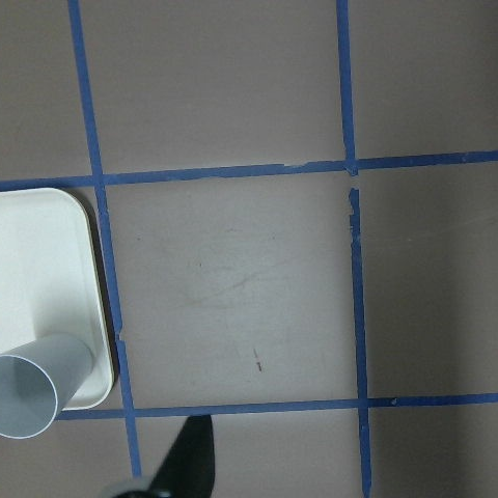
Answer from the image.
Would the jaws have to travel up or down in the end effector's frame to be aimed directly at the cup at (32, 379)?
down

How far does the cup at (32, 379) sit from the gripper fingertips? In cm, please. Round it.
42cm

